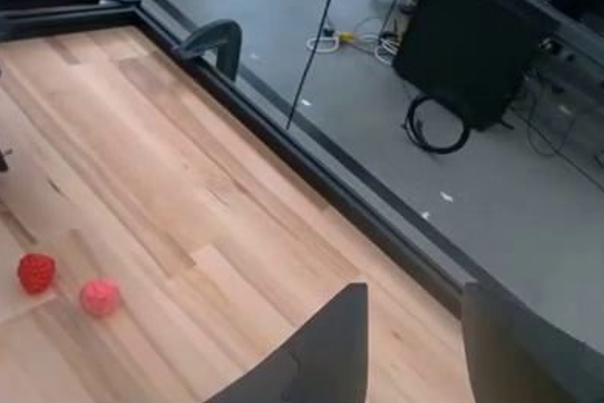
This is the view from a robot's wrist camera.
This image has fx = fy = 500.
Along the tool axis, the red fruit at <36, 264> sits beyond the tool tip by twenty-one centimetres.
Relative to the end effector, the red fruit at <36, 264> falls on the left.
